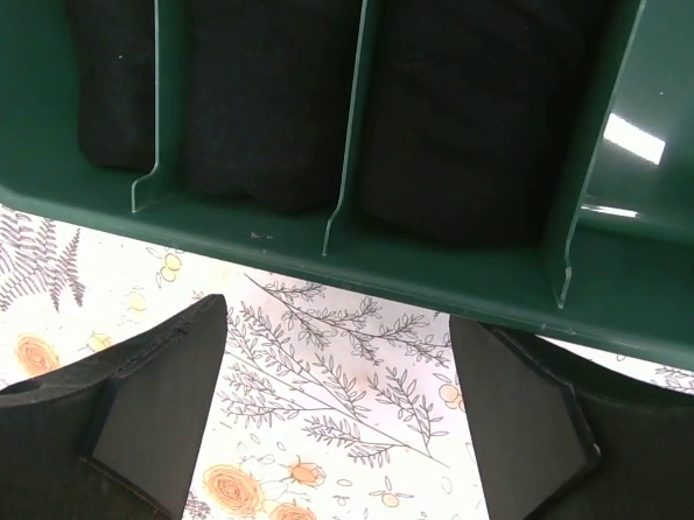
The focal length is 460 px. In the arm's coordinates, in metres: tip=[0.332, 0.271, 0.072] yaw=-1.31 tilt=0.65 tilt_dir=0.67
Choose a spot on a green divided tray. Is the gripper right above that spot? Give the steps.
Green divided tray: pixel (619, 278)
Going straight down, the gripper lands at: (375, 255)
Offset right in the image ≈ 0.080 m
Offset up in the image ≈ 0.017 m (measured parallel to the ground, though from here the point appears below the landing spot)
Image right, in the arm's axes = (cos(yaw), sin(yaw)) = (cos(-1.31), sin(-1.31)) = (0.258, -0.966)
Image up, in the arm's axes = (-sin(yaw), cos(yaw)) = (0.966, 0.258)
Move = offset right × image right + offset up × image up = 0.080 × (0.258, -0.966) + 0.017 × (0.966, 0.258) = (0.037, -0.073) m
Goal = tip + move = (0.332, 0.271) + (0.037, -0.073) = (0.369, 0.198) m
Distance to move = √(0.037² + (-0.073)²) = 0.082 m
Lined up (within 0.02 m)? 0.082 ≥ 0.02, so no
